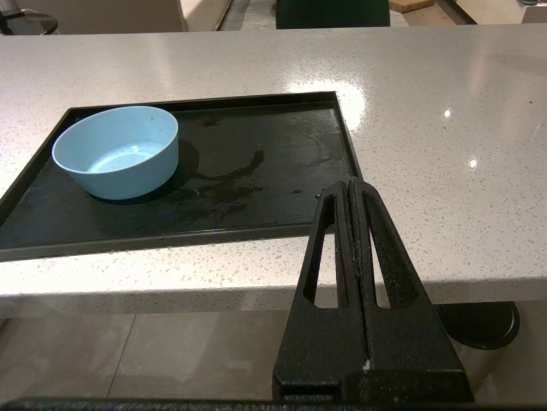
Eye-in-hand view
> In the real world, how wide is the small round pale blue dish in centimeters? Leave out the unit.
12.4
